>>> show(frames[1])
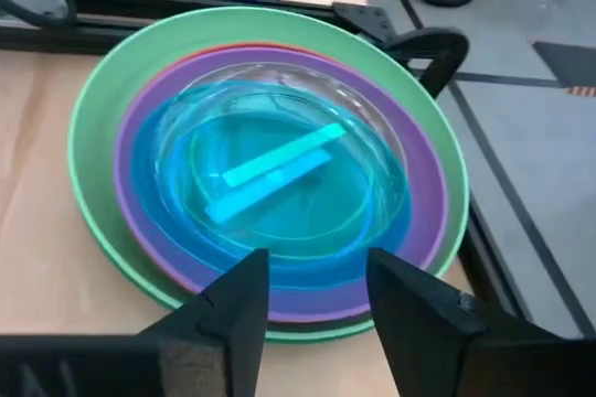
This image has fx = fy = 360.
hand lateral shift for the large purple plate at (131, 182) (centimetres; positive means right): -8.9
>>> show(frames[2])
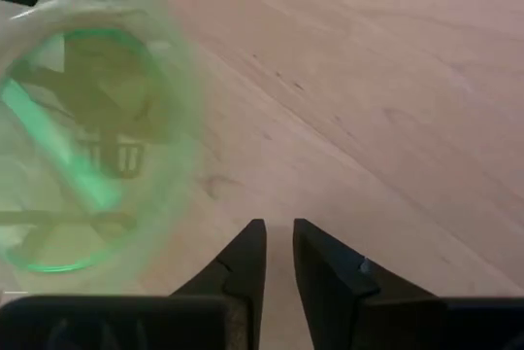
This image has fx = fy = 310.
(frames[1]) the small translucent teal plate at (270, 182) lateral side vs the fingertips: left
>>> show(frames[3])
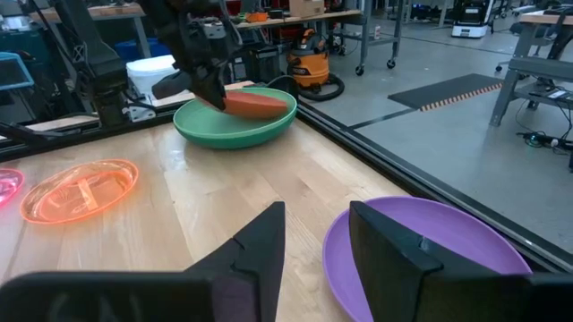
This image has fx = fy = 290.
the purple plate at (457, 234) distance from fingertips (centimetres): 28.8
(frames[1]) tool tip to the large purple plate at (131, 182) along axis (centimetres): 8.0
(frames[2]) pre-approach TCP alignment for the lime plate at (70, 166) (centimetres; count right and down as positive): [-9.7, -0.7]
